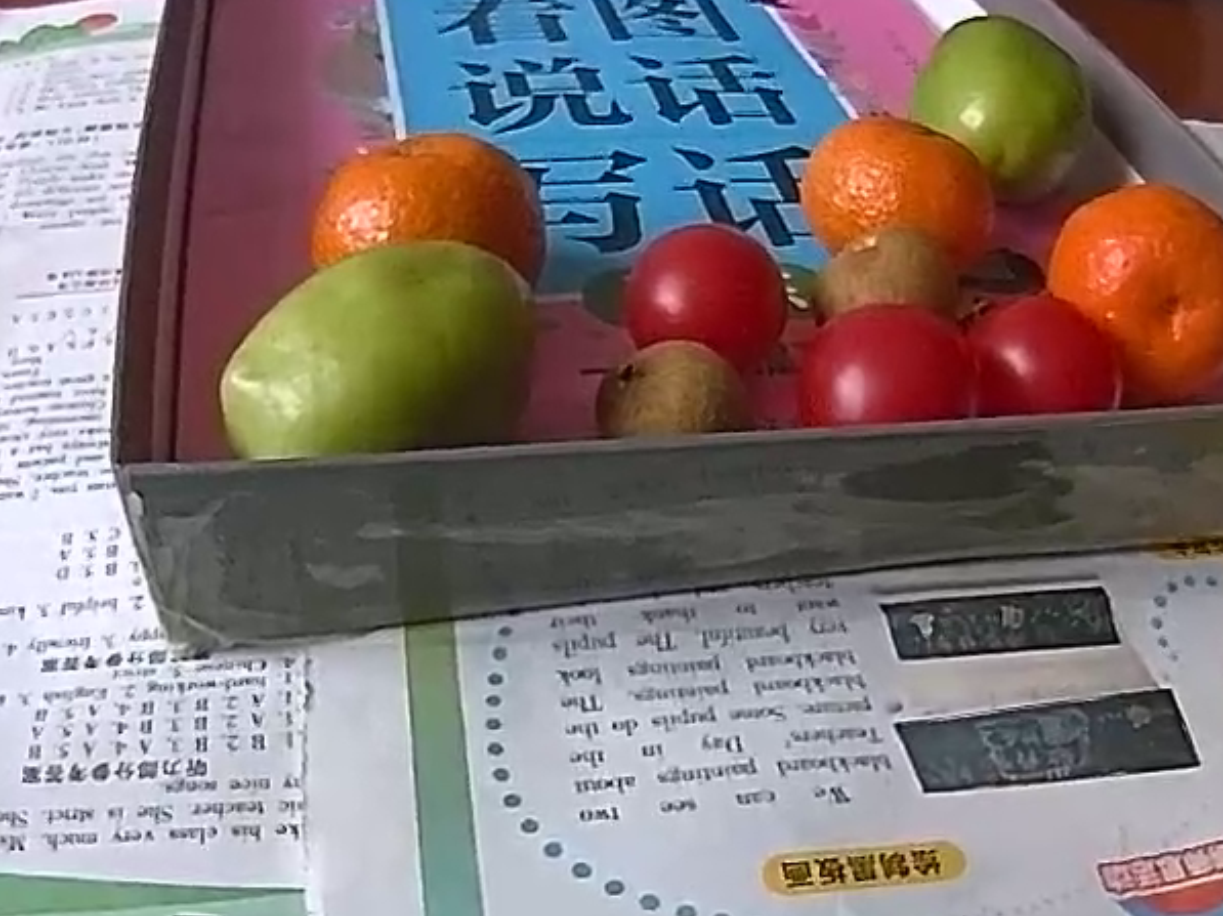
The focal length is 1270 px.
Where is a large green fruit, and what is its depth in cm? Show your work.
Location: (402, 343)
Opposite edges: (229, 358), (531, 337)
Size in pixels = sqrt((531 - 229)**2 + (358 - 337)**2) = 303 px
True size ~ 4.4 cm
Depth = focal length * true size / size in pixels = 1270 * 4.4 / 303 = 18.4 cm
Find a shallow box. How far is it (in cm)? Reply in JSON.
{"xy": [265, 85], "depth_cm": 28.7}
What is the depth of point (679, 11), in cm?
33.4
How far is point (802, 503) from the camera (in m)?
0.19
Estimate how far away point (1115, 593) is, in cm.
21.7
